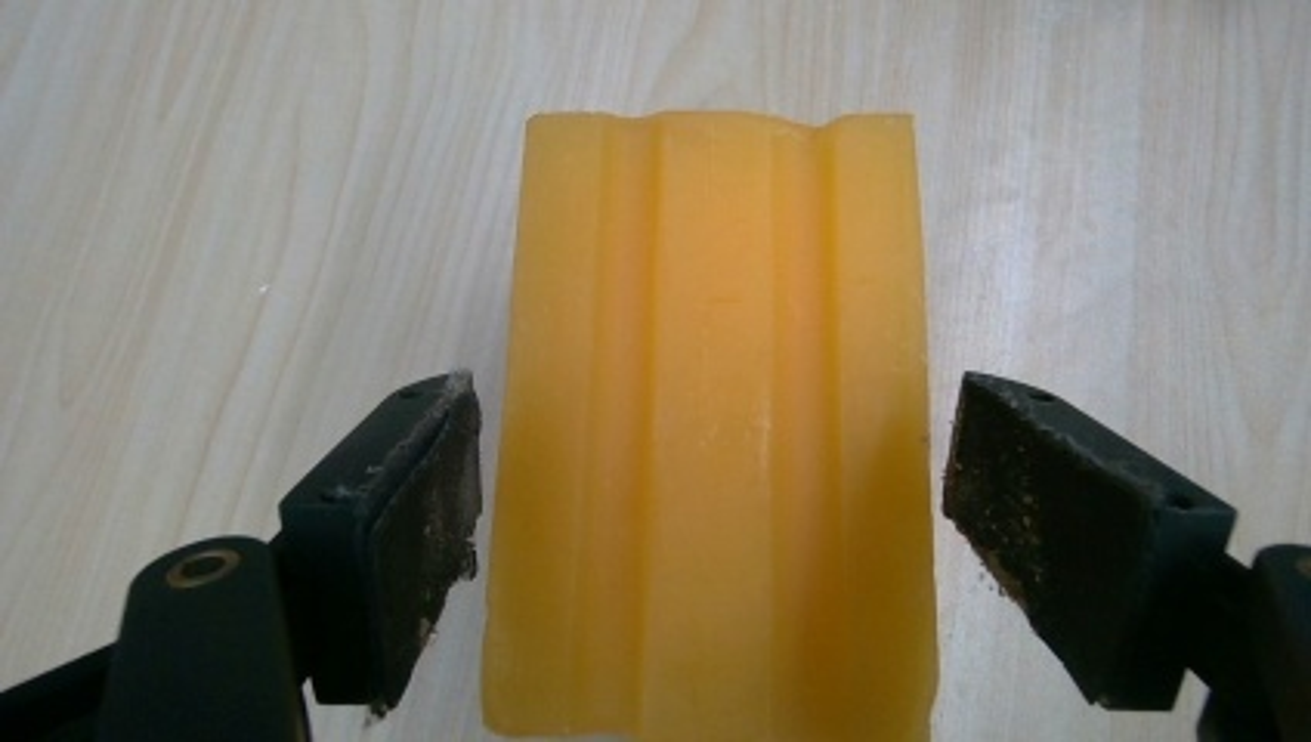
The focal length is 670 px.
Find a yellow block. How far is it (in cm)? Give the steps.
Position in the image: (712, 582)
Edges: (505, 428), (926, 428)
Apparent span = 926 - 505 = 421 px
Actual span ≈ 6.9 cm
Distance from the camera = focal length × actual span / apparent span = 670 × 6.9 / 421 = 11.0 cm
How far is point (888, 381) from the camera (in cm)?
11.0
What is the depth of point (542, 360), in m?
0.114
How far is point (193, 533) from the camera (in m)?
0.198
